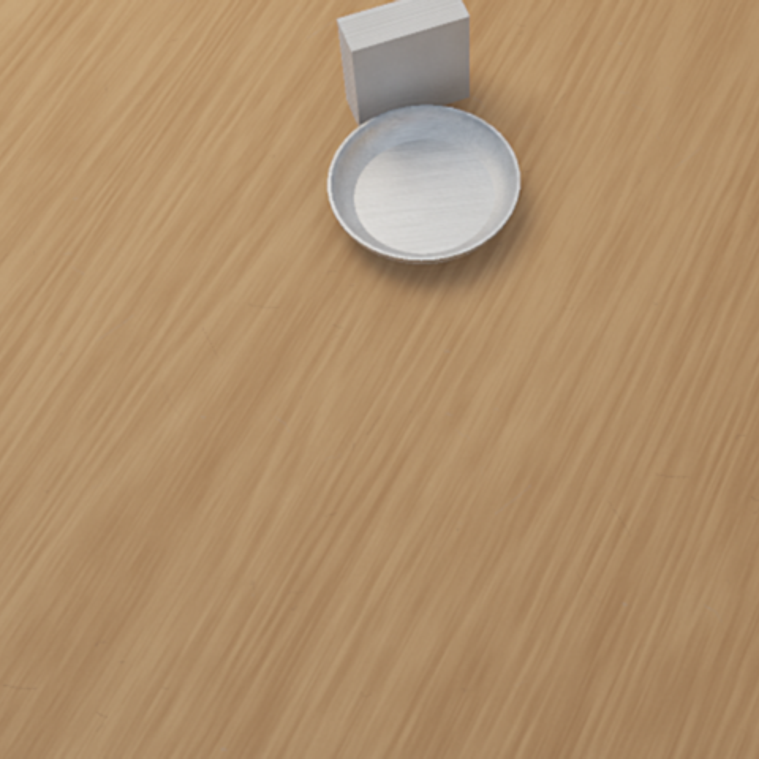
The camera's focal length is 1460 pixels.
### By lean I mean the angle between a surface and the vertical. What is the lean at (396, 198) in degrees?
90°.

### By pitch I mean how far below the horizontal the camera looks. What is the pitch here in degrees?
60°.

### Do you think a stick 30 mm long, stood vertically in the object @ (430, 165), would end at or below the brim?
No.

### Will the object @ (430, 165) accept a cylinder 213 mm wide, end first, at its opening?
No.

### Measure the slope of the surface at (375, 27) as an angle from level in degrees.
0°.

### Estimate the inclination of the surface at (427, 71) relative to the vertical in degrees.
0°.

